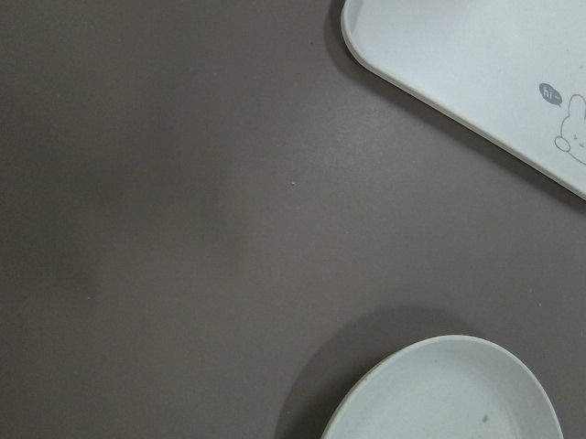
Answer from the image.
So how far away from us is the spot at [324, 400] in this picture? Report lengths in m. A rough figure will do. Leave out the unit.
0.26
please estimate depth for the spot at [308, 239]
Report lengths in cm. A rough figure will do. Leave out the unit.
27
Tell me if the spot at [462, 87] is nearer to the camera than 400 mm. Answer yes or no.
yes
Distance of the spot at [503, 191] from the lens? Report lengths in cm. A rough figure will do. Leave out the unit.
34
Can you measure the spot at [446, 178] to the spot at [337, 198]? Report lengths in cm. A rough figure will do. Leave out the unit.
9
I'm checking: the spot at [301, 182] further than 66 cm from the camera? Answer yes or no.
no
